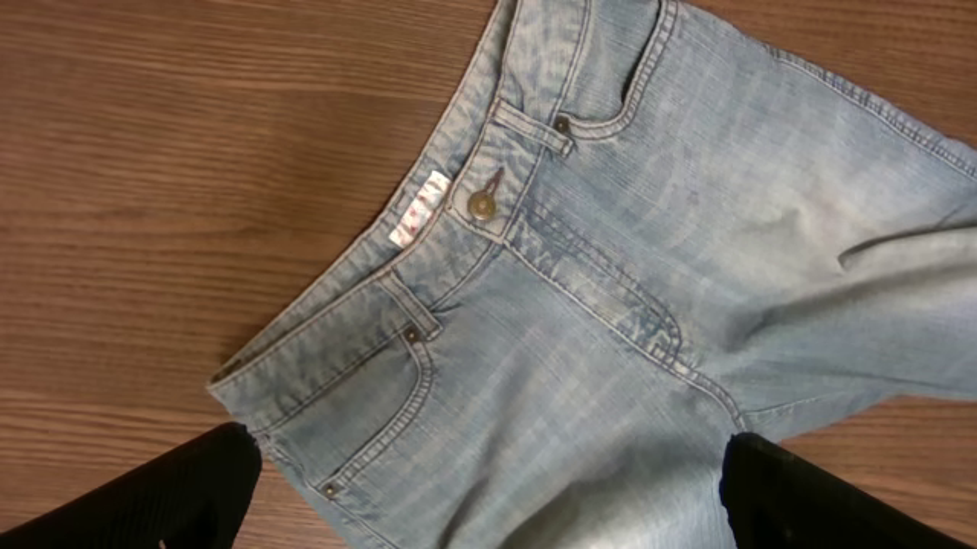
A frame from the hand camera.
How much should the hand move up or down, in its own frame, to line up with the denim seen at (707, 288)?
82 mm down
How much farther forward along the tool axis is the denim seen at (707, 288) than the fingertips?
226 mm
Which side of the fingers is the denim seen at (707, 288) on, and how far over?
147 mm to the right
